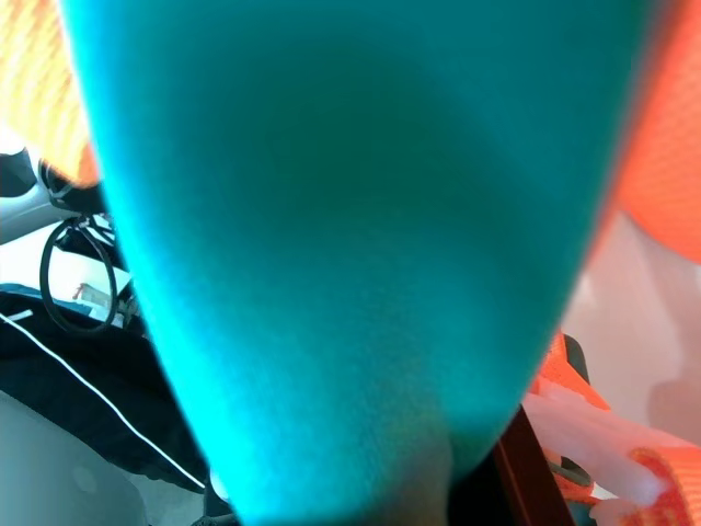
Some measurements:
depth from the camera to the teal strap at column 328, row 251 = 5cm
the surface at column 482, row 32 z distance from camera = 6cm
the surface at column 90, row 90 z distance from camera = 5cm
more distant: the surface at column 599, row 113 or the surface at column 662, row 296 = the surface at column 662, row 296
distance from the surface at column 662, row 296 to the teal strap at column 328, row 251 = 21cm
